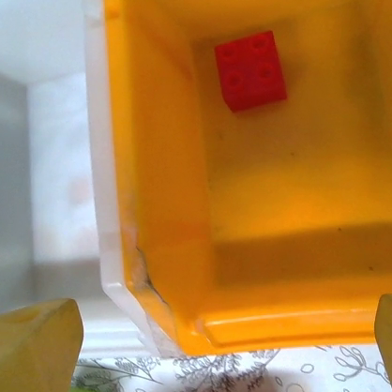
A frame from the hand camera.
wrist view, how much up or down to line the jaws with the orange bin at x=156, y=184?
up: 0.6 centimeters
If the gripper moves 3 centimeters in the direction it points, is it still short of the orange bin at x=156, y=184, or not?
yes
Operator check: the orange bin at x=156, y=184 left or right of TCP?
left
